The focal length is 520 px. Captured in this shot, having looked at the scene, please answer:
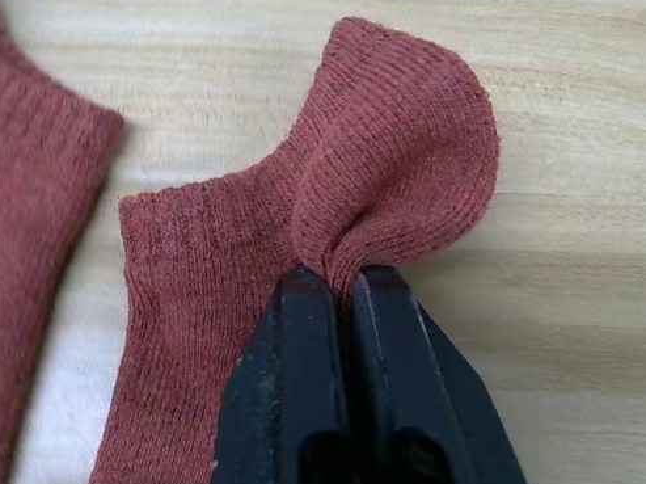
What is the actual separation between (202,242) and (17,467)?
5.5 centimetres

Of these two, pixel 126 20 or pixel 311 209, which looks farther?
pixel 126 20

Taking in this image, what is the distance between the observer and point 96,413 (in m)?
0.10

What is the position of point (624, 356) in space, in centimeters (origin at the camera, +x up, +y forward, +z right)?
(-2.4, 11.5, 6.4)

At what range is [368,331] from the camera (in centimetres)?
7.3

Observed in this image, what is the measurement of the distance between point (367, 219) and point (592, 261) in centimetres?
6.1

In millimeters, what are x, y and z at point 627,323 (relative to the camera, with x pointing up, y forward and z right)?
(-18, 117, 66)

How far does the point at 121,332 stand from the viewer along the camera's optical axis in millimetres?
103

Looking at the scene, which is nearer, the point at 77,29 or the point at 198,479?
the point at 198,479

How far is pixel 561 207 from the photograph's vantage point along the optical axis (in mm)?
126

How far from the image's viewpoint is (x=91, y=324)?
0.10m

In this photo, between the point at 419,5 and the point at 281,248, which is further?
the point at 419,5

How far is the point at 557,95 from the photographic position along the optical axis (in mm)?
138

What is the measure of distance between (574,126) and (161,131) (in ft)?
0.34

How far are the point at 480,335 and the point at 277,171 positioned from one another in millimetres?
56

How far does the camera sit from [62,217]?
10.7cm

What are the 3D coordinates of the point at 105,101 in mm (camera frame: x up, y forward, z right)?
(35, 123, -55)

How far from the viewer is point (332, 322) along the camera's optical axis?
0.241 feet

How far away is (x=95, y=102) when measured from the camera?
0.400 ft

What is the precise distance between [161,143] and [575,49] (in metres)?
0.12

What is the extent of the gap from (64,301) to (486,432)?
84 mm
